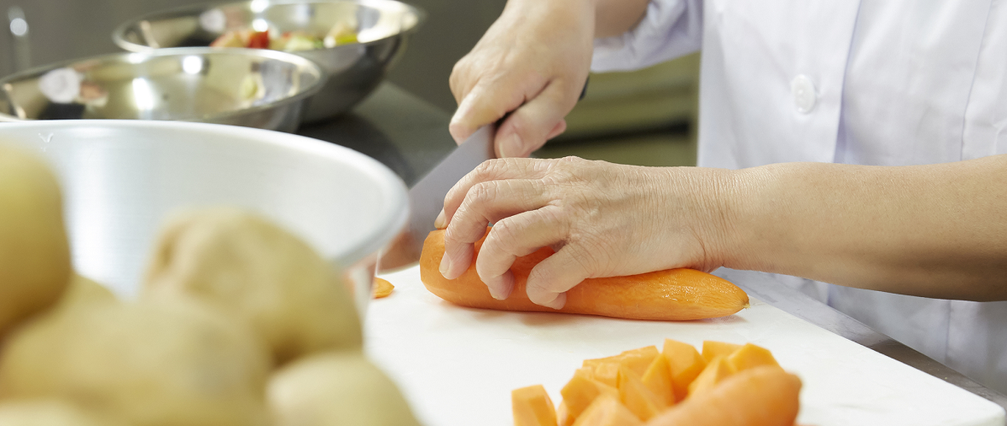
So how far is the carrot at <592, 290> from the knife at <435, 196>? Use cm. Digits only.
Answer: 12
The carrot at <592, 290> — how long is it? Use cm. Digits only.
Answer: 17
